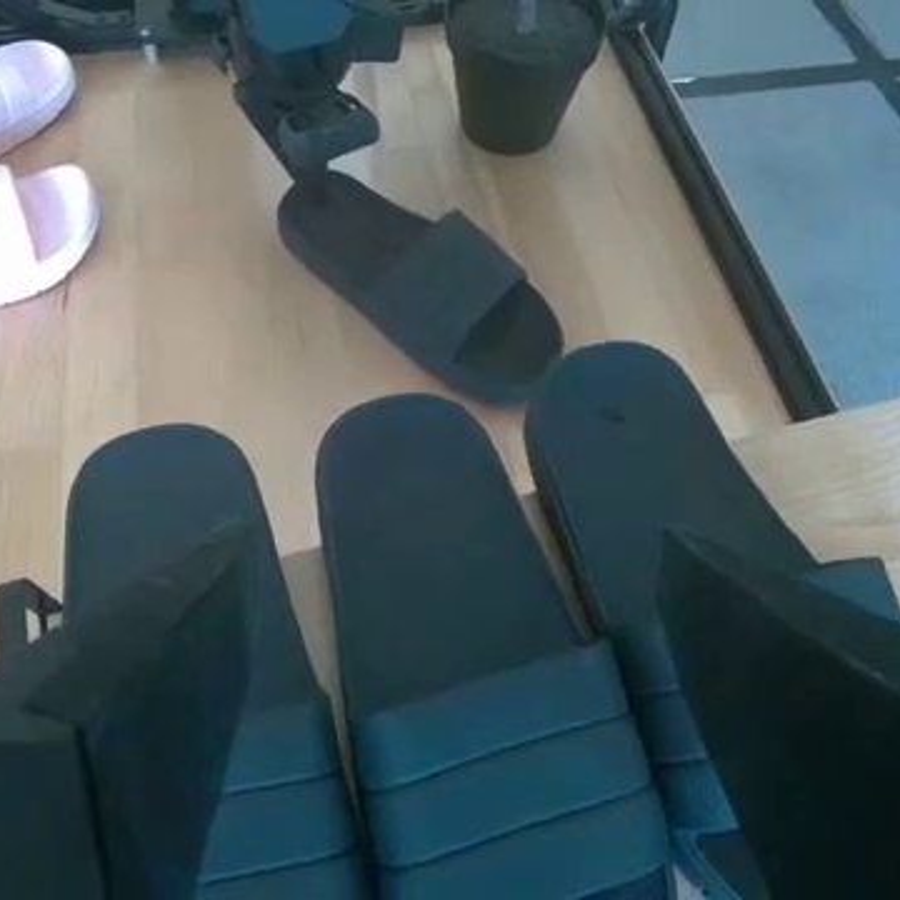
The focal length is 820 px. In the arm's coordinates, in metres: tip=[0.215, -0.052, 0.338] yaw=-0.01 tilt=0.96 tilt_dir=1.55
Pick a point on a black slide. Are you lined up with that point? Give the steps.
Black slide: pixel (503, 778)
Going straight down, the gripper lands at: (424, 778)
Offset right in the picture ≈ 0.020 m
Offset up in the picture ≈ 0.000 m
Picture right, in the arm's axes = (cos(yaw), sin(yaw)) = (cos(-0.01), sin(-0.01)) = (1.000, -0.010)
Picture up, in the arm's axes = (-sin(yaw), cos(yaw)) = (0.010, 1.000)
Move = offset right · picture right + offset up · picture up = 0.020 · (1.000, -0.010) + 0.000 · (0.010, 1.000) = (0.020, 0.000) m
Goal = tip + move = (0.215, -0.052) + (0.020, 0.000) = (0.235, -0.052) m
Length of the move = √(0.020² + 0.000²) = 0.02000 m
Lined up (within 0.02 m)? 0.02000 ≥ 0.02, so no
